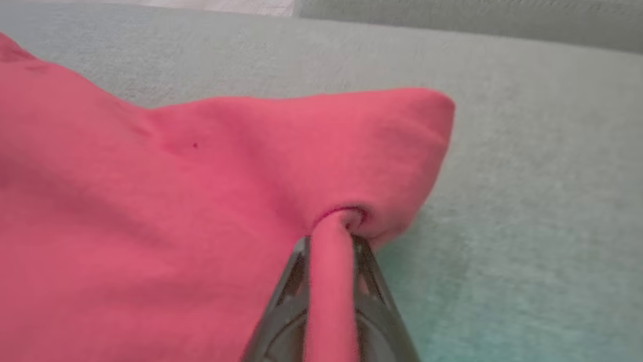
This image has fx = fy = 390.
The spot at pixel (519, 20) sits 35.4 cm from the camera.
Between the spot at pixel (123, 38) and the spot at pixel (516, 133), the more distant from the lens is the spot at pixel (123, 38).
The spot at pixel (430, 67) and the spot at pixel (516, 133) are 5.9 cm apart.
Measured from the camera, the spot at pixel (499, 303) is 10.5 cm away.
